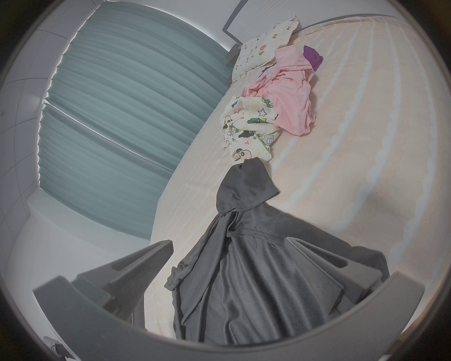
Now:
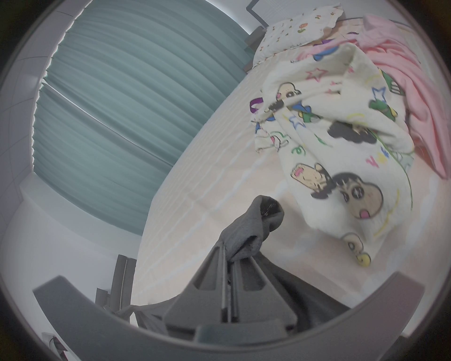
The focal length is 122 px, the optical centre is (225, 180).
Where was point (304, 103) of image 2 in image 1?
[233, 124]
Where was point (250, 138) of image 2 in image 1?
[221, 143]
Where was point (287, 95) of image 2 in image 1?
[228, 121]
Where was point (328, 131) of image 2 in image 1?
[239, 135]
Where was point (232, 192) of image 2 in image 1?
[212, 172]
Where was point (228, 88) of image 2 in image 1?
[215, 101]
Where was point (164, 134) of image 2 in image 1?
[162, 144]
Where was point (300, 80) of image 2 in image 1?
[232, 114]
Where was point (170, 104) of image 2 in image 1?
[166, 118]
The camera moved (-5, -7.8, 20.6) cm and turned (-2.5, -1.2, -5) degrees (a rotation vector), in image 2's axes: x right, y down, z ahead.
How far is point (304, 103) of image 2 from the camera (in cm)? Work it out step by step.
In image 1: (233, 124)
Lens distortion: too large to triangulate
Depth ≈ 11.5 cm
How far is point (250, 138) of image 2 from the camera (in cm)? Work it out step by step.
In image 1: (221, 143)
Lens distortion: small
With the camera's turn undone = (221, 143) rotated by (2.5, 1.2, 5) degrees = (227, 137)
Shift in x = 227 - 250 = -23 px
Pixels from centre = 227 - 225 = 2 px
Depth = (focal length * move right - pixels from centre * move ahead) / shift = (122 * (-5) - 2 * 20.6) / (-23) = (-610 - 41.2) / (-23) = -651.2 / (-23) = 28.3 cm
